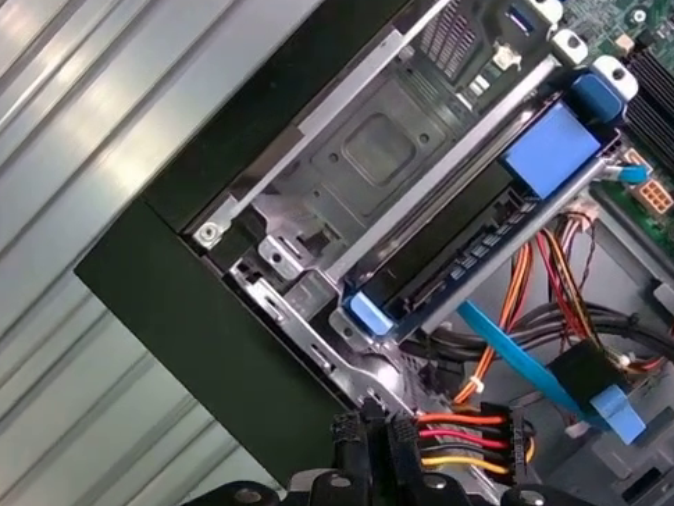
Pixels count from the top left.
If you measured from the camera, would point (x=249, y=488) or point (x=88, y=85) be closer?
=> Point (x=249, y=488).
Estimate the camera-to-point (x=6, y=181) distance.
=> 36.6 cm.
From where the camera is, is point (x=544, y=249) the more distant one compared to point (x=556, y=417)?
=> No.
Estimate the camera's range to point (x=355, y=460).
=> 13.1 cm.
